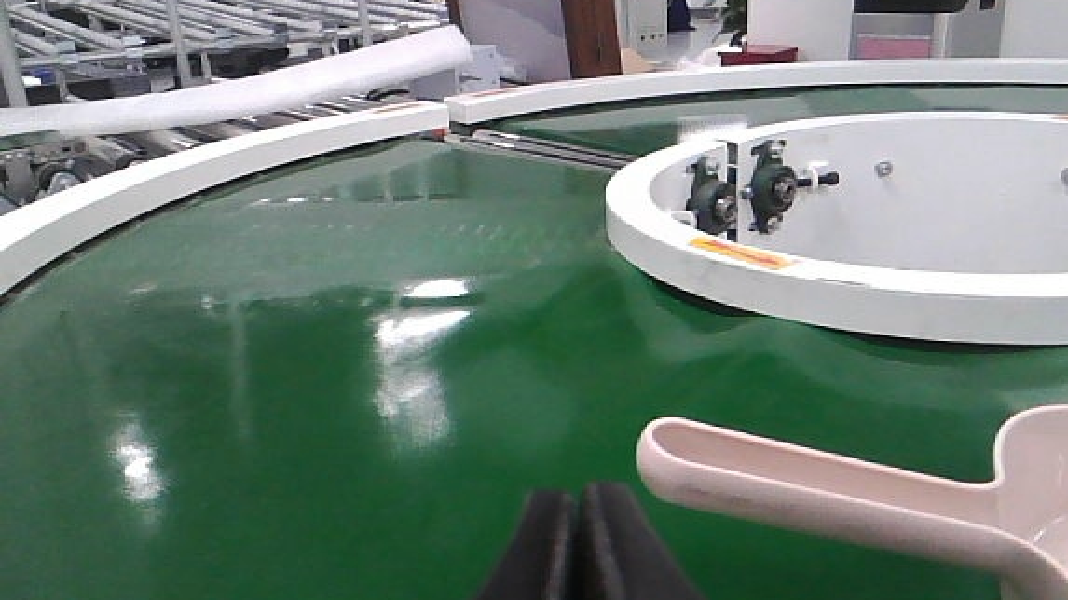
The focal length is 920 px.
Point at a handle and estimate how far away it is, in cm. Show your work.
Location: (701, 466)
Edge pixels: (638, 453), (1001, 529)
Apparent size = √((1001 - 638)² + (529 - 453)²) = 371 px
Physical size ≈ 11.2 cm
Depth = focal length · physical size / apparent size = 920 · 11.2 / 371 = 27.8 cm
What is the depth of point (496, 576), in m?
0.09
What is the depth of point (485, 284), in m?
0.71
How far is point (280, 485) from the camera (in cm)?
45.7
